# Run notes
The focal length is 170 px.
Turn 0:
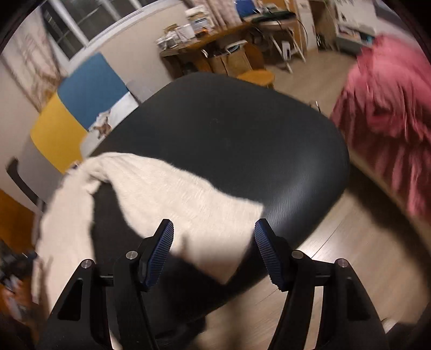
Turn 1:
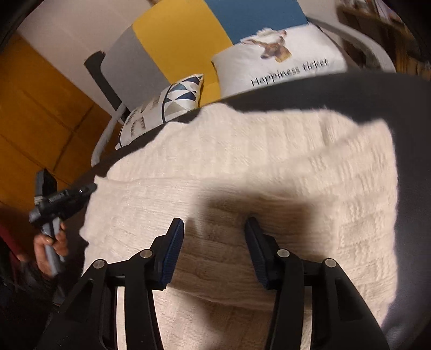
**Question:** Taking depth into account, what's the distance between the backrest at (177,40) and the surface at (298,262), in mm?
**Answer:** 863 mm.

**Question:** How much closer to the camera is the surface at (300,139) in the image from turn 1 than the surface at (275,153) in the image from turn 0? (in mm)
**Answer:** 62 mm.

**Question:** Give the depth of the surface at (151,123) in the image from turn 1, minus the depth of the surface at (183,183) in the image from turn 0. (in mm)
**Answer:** 391 mm.

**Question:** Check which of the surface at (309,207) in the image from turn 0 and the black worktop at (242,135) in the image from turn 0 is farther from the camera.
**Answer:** The black worktop at (242,135) in the image from turn 0.

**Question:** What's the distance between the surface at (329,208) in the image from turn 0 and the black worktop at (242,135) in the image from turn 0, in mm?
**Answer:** 161 mm.

